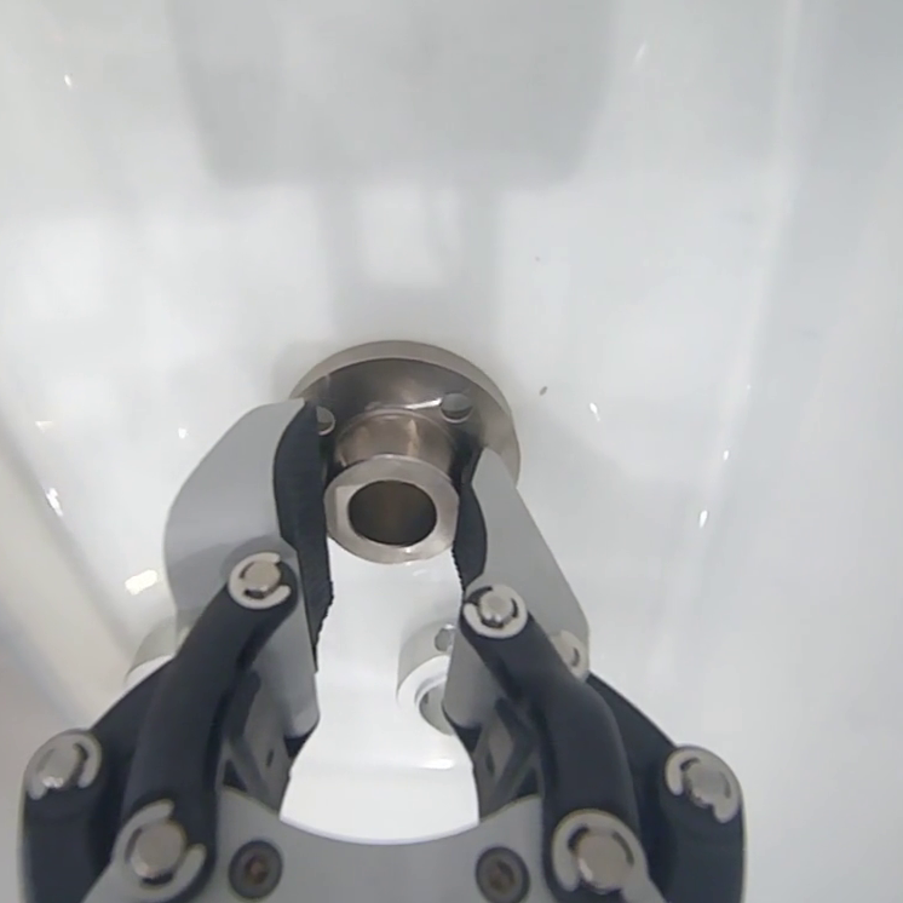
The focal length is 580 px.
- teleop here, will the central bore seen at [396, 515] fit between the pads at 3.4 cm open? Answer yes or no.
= yes
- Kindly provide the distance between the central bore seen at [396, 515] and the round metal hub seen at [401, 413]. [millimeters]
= 22
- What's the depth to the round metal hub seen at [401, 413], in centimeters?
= 12.2
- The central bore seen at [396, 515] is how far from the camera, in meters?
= 0.125
